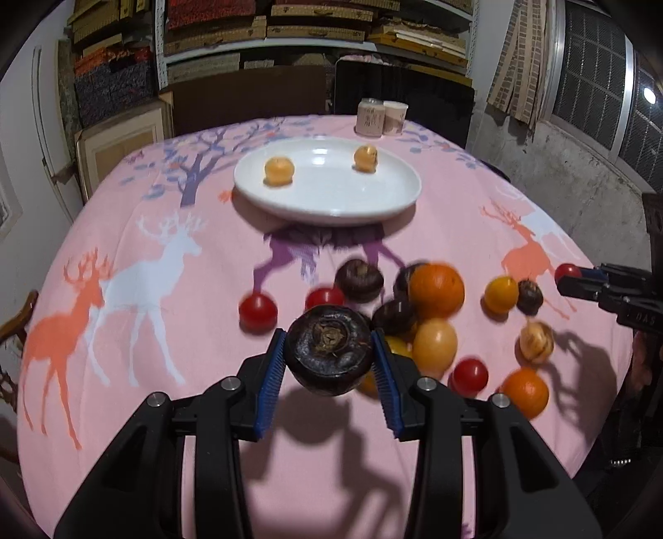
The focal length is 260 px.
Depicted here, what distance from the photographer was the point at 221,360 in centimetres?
17.3

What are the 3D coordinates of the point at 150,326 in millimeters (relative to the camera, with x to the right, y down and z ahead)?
(-154, 46, 180)

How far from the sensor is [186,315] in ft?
0.641

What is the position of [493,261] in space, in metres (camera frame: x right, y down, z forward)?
(0.206, -0.015, 0.270)

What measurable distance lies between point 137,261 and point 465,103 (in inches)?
75.33

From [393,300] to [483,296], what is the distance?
13.4 centimetres

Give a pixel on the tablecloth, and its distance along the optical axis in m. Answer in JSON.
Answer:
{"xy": [166, 332], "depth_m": 0.179}

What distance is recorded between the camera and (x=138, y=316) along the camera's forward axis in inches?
7.22

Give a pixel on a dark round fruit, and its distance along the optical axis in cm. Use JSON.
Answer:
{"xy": [330, 350], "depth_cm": 10.6}

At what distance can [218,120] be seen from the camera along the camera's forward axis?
3.523ft

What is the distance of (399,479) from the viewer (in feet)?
0.395

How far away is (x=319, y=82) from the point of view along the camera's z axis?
43.30 inches

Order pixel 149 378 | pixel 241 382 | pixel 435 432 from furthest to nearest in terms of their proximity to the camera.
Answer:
pixel 149 378 → pixel 241 382 → pixel 435 432

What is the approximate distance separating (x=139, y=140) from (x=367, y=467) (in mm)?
1509

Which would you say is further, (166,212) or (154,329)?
(166,212)

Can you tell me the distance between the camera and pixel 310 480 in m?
0.120

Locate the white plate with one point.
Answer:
(327, 207)

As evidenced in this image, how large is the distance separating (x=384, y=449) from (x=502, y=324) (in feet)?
0.550

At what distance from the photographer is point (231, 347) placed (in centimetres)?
18.2

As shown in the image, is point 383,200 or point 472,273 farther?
point 383,200
